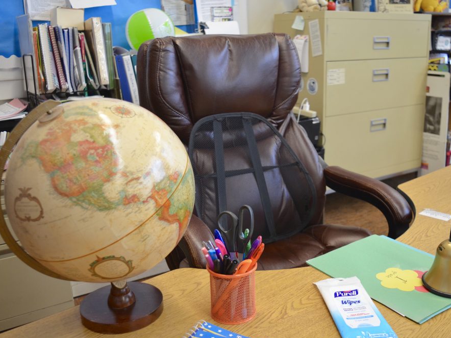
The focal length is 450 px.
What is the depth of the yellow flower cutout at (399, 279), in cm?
97.4
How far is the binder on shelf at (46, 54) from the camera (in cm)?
202.9
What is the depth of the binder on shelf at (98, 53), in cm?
213.1
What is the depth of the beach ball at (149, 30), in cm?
226.8
